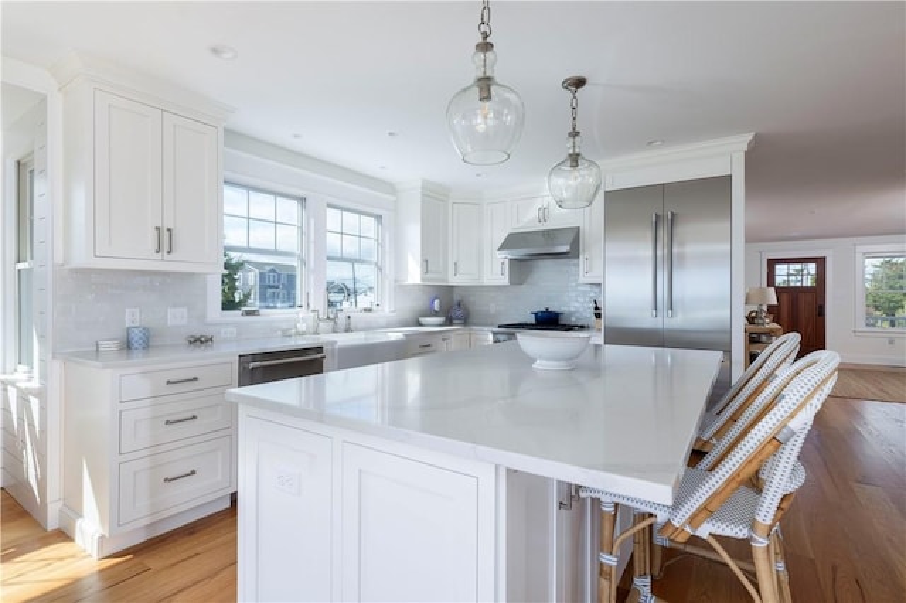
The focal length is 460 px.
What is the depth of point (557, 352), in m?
1.90
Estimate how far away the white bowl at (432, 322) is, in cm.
509.4
